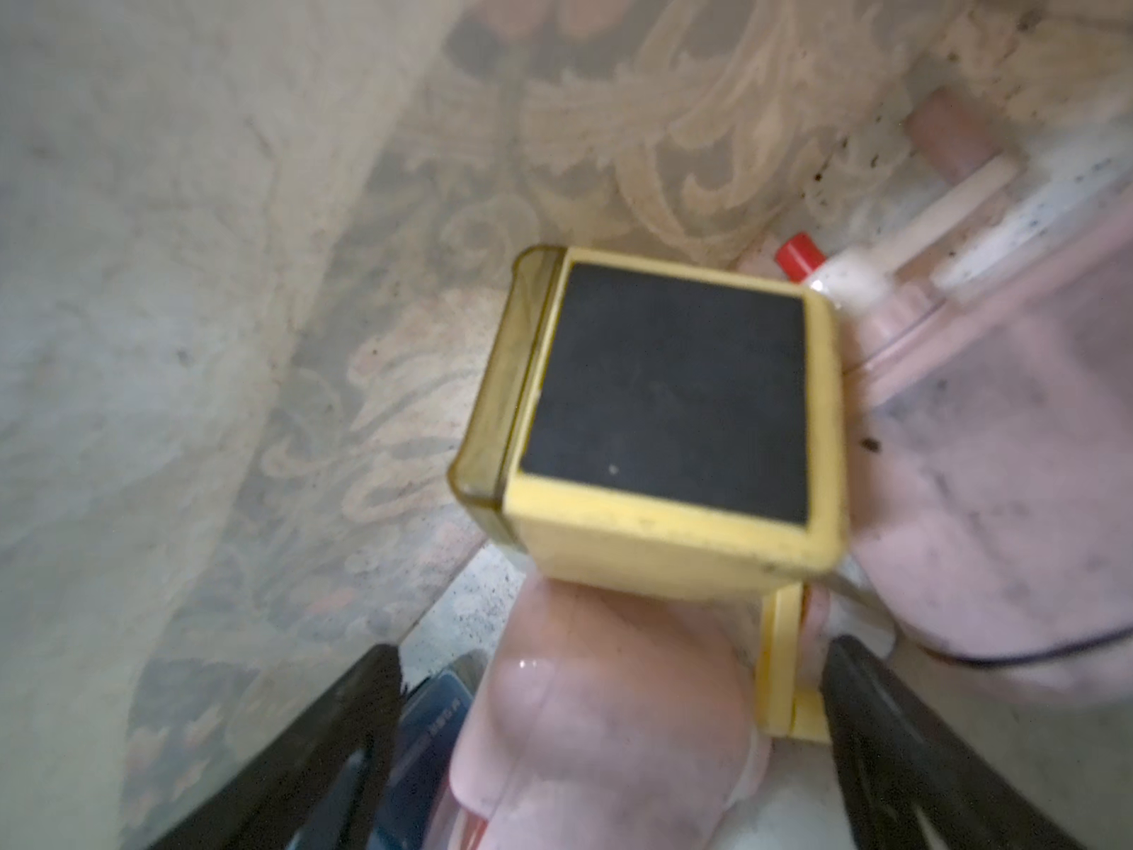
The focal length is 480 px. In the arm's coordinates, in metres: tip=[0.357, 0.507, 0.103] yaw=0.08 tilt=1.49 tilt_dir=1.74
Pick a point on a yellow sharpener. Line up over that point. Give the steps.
Yellow sharpener: at (663, 412)
Where the gripper would land: (757, 756)
Offset right in the picture ≈ 0.047 m (measured parallel to the ground, though from here the point appears left of the landing spot)
Offset up in the picture ≈ 0.006 m
Picture right, in the arm's axes = (cos(yaw), sin(yaw)) = (cos(0.08), sin(0.08)) = (0.997, 0.080)
Picture up, in the arm's axes = (-sin(yaw), cos(yaw)) = (-0.080, 0.997)
Move = offset right · picture right + offset up · picture up = 0.047 · (0.997, 0.080) + 0.006 · (-0.080, 0.997) = (0.046, 0.010) m
New position = tip + move = (0.357, 0.507) + (0.046, 0.010) = (0.403, 0.517) m
Distance to move = √(0.046² + 0.010²) = 0.047 m
Lined up to begin with (within 0.02 m)? 0.047 ≥ 0.02, so no
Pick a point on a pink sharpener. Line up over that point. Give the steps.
Pink sharpener: at (604, 707)
Where the gripper would land: (757, 756)
Offset right in the picture ≈ -0.019 m
Offset up in the picture ≈ 0.008 m
Picture right, in the arm's axes = (cos(yaw), sin(yaw)) = (cos(0.08), sin(0.08)) = (0.997, 0.080)
Picture up, in the arm's axes = (-sin(yaw), cos(yaw)) = (-0.080, 0.997)
Move = offset right · picture right + offset up · picture up = -0.019 · (0.997, 0.080) + 0.008 · (-0.080, 0.997) = (-0.020, 0.006) m
New position = tip + move = (0.357, 0.507) + (-0.020, 0.006) = (0.337, 0.513) m
Distance to move = √((-0.020)² + 0.006²) = 0.021 m
Lined up to begin with (within 0.02 m)? 0.021 ≥ 0.02, so no
